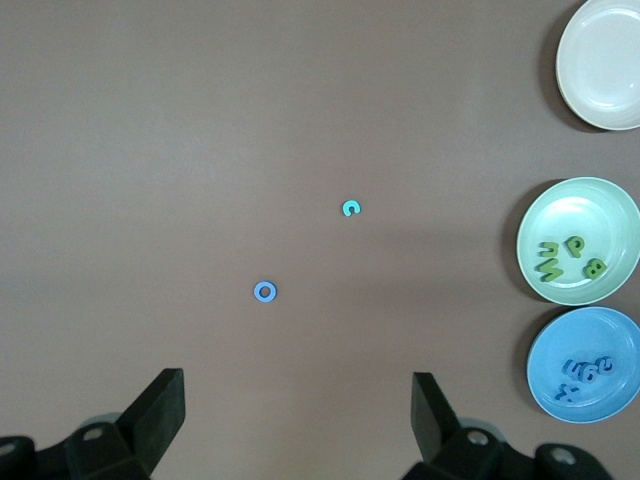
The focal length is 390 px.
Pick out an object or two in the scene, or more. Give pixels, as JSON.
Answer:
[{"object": "loose blue ring letter", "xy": [265, 291]}]

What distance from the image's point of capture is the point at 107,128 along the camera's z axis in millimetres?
561

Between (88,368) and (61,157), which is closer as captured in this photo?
(61,157)

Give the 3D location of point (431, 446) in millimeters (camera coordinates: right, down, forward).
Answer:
(35, 64, 123)

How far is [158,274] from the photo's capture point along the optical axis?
1.945 feet

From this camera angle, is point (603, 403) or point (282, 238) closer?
point (282, 238)

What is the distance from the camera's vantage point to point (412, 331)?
0.623m

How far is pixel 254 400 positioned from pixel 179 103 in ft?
1.552

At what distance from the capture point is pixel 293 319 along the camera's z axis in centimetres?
61.1

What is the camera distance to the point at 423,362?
630 mm

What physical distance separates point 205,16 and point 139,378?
556mm

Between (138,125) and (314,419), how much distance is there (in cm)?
53.3

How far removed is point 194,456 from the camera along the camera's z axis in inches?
25.00

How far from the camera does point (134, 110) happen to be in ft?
1.836

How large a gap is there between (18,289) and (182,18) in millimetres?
474

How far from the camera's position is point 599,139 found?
1.949ft

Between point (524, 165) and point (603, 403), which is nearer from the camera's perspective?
point (524, 165)

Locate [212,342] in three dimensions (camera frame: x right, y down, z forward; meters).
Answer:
(-0.175, 0.155, 0.611)
